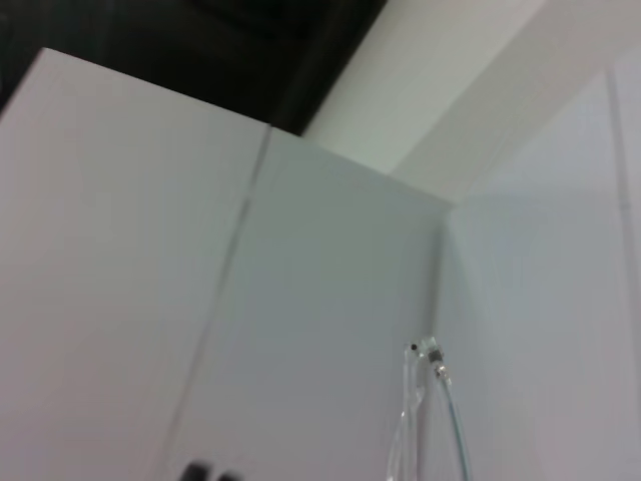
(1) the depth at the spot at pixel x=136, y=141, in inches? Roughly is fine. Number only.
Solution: 38
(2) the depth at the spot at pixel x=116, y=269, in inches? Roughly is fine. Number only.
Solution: 34
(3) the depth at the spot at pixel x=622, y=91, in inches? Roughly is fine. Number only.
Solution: 32
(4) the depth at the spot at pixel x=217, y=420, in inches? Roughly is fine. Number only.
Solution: 32
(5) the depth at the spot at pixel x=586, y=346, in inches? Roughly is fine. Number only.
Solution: 27
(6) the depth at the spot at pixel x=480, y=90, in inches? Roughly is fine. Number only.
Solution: 58
